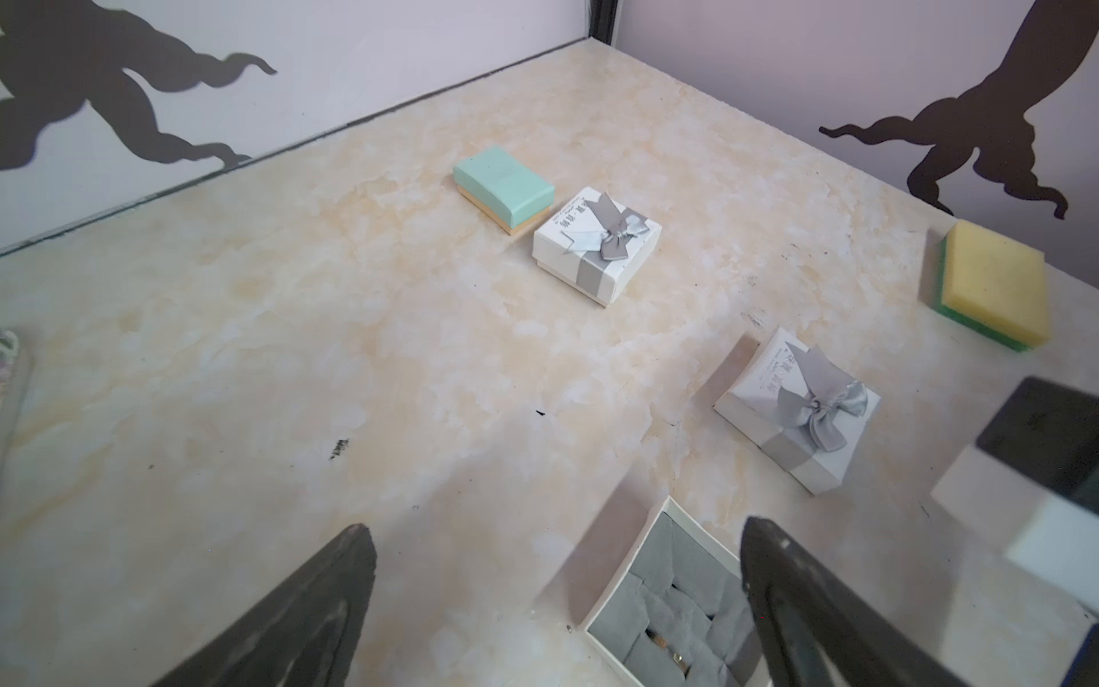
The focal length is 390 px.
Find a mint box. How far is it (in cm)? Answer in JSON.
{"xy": [505, 187], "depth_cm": 33.0}
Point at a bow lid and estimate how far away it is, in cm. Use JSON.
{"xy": [797, 410], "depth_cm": 23.7}
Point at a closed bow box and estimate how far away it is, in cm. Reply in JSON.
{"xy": [596, 244], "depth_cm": 28.7}
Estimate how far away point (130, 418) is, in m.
0.226
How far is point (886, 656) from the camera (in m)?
0.058
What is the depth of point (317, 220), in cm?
32.8
